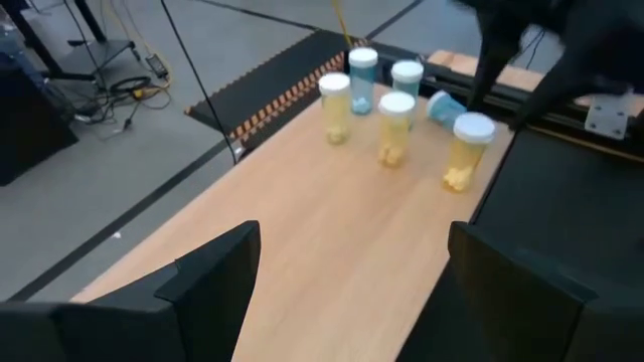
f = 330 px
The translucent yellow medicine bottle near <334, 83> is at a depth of 27.3 cm.
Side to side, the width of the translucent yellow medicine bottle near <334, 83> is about 2.3 cm.
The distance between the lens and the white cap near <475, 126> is 22.5 cm.
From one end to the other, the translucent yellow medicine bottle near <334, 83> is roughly 6.5 cm.
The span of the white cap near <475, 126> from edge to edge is 2.7 cm.
